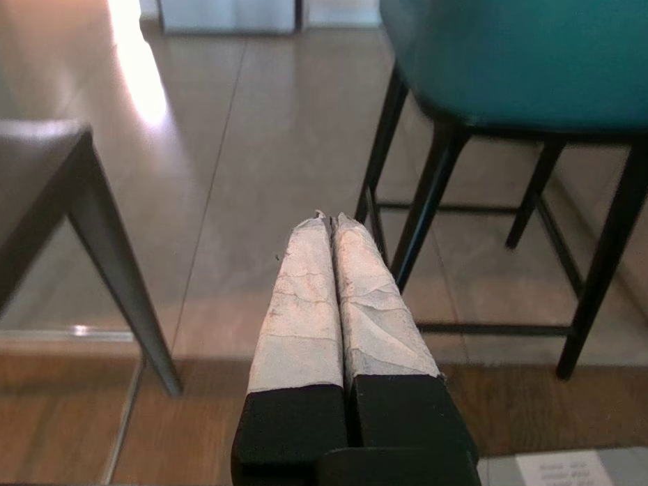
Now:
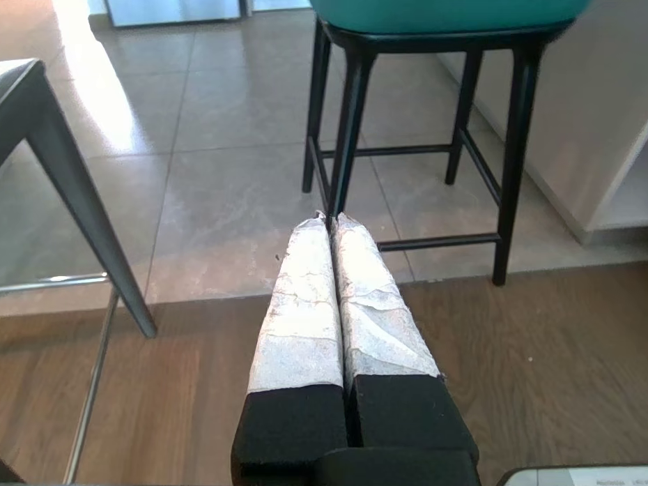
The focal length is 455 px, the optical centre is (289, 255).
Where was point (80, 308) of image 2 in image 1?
[103, 352]
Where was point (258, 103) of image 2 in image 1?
[308, 130]
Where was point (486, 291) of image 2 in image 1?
[548, 384]
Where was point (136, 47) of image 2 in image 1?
[185, 53]
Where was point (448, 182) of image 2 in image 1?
[509, 244]
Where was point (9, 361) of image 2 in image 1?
[23, 407]
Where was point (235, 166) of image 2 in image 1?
[278, 201]
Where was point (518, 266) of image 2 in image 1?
[587, 358]
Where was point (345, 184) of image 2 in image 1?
[409, 263]
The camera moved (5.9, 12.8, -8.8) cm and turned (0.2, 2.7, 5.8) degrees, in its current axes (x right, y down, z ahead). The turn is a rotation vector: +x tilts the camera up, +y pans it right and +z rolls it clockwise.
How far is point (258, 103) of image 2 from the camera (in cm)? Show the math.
In image 1: (308, 130)
Lens distortion: small
Corrected for the turn = (308, 130) rotated by (-0.2, -2.7, -5.8) degrees = (274, 132)
Shift in y = 132 - 103 = 29 px
Pixels from centre = 132 - 255 = -123 px
Depth = (focal length × move down - pixels from centre × move ahead) / shift = (455 × 12.8 - (-123) × (-8.8)) / 29 = (5824 - 1082.4) / 29 = 4741.6 / 29 = 163.5 cm
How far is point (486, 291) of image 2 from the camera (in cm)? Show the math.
In image 1: (548, 384)
Lens distortion: small
Corrected for the turn = (548, 384) rotated by (-0.2, -2.7, -5.8) degrees = (532, 357)
Shift in y = 357 - 291 = 66 px
Pixels from centre = 357 - 255 = 102 px
Depth = (focal length × move down - pixels from centre × move ahead) / shift = (455 × 12.8 - 102 × (-8.8)) / 66 = (5824 - (-897.6)) / 66 = 6721.6 / 66 = 101.8 cm
